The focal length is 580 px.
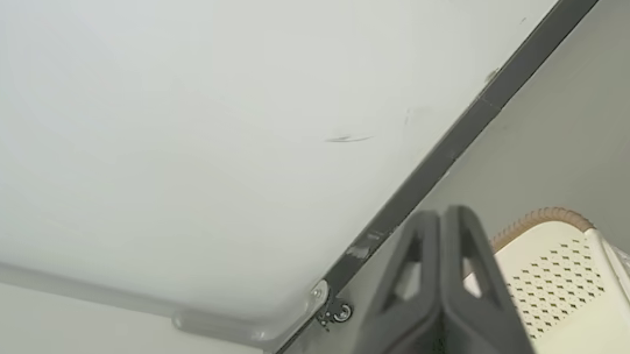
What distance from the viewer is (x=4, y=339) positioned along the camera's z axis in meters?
0.879

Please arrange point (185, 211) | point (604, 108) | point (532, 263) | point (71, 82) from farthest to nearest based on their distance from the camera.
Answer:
point (185, 211) > point (71, 82) > point (604, 108) > point (532, 263)

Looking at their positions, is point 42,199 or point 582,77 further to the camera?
point 42,199

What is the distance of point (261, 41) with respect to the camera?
2.387ft

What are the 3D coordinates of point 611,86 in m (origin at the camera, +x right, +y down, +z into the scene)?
(0.346, -0.108, 0.635)

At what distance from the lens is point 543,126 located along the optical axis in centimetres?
72.3

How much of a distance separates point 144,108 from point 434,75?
1.244ft

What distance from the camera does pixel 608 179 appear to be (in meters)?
0.593

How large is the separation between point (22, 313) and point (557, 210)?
80.5 centimetres

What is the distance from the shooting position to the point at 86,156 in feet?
2.731

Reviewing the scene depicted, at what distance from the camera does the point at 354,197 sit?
0.917 m

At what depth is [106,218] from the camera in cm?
91.3

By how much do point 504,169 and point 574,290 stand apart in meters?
0.266

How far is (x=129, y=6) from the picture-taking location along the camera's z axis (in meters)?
0.694

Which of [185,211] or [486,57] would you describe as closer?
[486,57]

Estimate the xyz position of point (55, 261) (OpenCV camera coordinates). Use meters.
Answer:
(-0.399, 0.133, 0.964)

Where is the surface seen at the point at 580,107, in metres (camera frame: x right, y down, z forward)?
(0.324, -0.087, 0.671)

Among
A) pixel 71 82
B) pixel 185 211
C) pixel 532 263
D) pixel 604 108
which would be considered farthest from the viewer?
pixel 185 211

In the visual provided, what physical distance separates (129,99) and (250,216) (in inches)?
10.10

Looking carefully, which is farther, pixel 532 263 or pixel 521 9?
pixel 521 9

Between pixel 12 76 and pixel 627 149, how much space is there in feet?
2.343

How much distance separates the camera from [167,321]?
1.026 m

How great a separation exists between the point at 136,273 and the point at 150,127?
305mm
